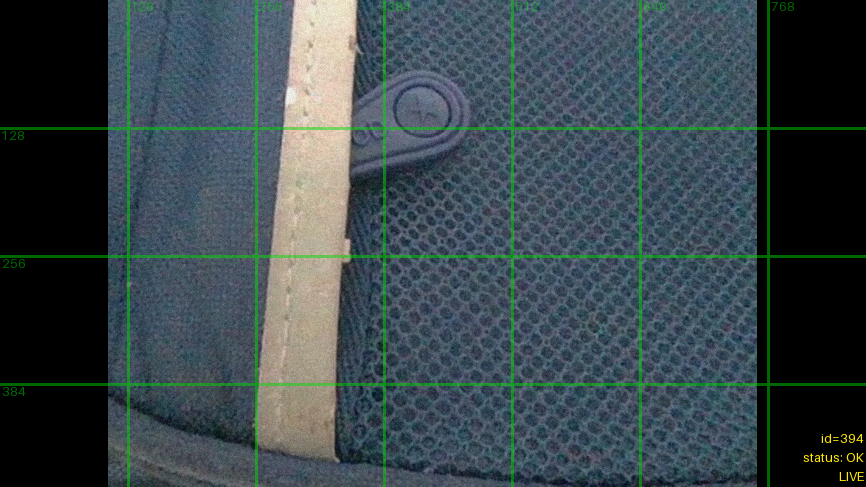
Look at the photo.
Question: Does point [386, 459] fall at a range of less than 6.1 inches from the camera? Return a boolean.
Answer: True

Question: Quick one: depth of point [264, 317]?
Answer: Measured from the camera, point [264, 317] is 3.5 inches away.

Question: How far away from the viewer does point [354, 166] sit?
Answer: The depth of point [354, 166] is 3.9 inches.

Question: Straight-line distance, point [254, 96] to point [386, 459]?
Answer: The actual distance between point [254, 96] and point [386, 459] is close to 2.4 inches.

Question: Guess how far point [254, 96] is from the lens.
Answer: From the lens, point [254, 96] is about 4.0 inches away.

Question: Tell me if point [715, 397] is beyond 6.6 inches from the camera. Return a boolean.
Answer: False

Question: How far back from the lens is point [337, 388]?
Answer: In camera coordinates, point [337, 388] has a depth of 3.5 inches.

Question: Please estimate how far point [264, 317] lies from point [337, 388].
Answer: The distance from point [264, 317] to point [337, 388] is 0.6 inches.

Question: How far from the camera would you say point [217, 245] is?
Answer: The scene depth at point [217, 245] is 3.7 inches.

